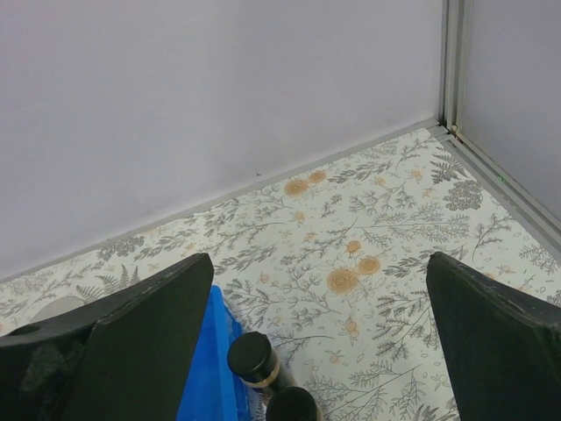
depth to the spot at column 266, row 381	35 cm
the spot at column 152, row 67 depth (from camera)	53 cm
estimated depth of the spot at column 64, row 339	7 cm
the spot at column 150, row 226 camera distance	67 cm
